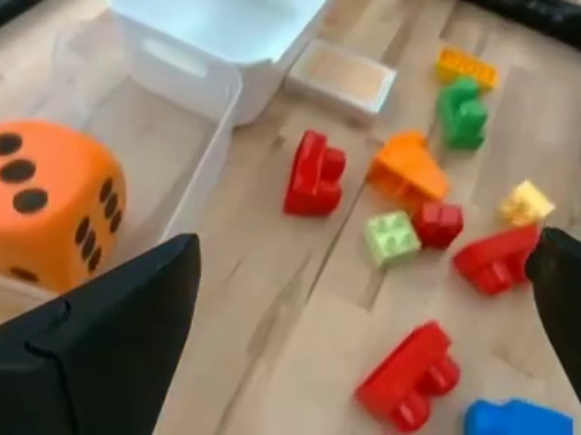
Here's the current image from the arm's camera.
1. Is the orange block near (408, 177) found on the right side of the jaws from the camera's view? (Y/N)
Y
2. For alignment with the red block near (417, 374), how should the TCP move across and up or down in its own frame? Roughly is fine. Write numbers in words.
right by five centimetres, down by seventeen centimetres
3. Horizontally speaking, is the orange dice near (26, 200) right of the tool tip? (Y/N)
N
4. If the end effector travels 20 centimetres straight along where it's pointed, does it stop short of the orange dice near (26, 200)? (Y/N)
N
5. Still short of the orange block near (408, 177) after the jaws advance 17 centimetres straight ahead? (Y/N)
Y
